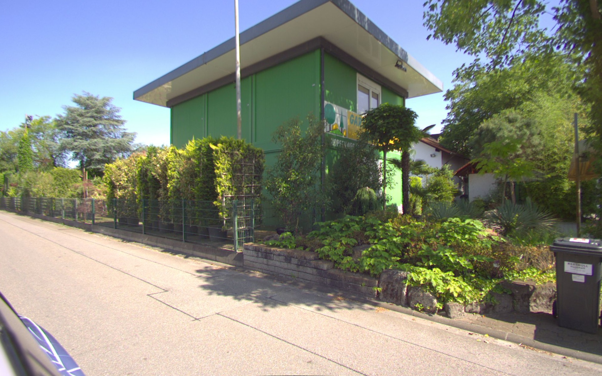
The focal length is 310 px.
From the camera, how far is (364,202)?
7648 millimetres

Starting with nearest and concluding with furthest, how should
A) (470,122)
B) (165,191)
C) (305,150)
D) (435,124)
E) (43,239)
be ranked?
(305,150)
(165,191)
(435,124)
(43,239)
(470,122)

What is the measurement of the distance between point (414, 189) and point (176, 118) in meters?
11.0

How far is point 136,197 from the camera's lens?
11578 mm

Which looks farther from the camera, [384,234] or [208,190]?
[208,190]

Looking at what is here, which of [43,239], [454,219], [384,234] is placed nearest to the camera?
[384,234]

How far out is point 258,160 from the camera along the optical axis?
7.73 meters

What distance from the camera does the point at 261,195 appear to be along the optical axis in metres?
7.82

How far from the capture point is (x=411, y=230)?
17.7ft

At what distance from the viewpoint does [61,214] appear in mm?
16479

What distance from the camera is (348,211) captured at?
8.54 m

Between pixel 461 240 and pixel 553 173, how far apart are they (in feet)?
11.9

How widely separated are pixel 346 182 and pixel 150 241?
6.04m

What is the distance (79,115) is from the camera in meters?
48.2

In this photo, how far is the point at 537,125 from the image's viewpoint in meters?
16.3

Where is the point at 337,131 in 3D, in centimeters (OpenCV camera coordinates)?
(127, -168, 969)

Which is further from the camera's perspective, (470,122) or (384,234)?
(470,122)

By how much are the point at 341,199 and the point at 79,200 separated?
40.2 ft

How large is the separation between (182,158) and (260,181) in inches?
105

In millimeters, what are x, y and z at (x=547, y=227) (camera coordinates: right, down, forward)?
(5130, 799, 6387)

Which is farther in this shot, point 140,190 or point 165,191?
point 140,190

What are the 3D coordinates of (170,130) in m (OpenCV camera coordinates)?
(-6.02, -2.63, 14.91)

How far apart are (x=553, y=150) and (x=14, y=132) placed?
216 ft
